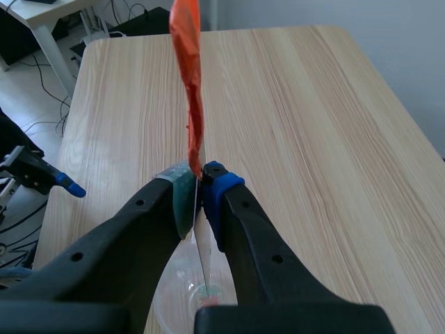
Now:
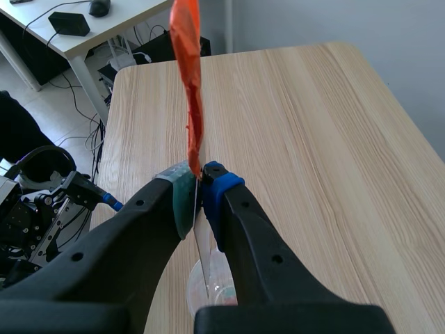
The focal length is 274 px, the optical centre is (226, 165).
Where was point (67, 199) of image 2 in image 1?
[12, 180]
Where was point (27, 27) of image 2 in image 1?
out of view
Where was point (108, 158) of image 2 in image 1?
[72, 137]
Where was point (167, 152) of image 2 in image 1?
[140, 133]
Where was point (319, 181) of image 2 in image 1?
[308, 168]
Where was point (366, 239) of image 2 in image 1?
[358, 231]
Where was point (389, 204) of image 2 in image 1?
[382, 195]
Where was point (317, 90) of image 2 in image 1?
[306, 73]
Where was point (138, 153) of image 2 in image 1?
[107, 132]
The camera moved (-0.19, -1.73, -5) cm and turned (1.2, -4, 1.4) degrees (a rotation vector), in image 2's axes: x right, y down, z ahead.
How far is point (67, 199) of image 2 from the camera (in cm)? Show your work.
In image 1: (12, 180)
Lens distortion: too large to triangulate
Depth ≈ 37.2 cm
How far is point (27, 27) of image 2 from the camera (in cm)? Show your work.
In image 1: out of view, so can't triangulate
Depth ≈ 87.3 cm
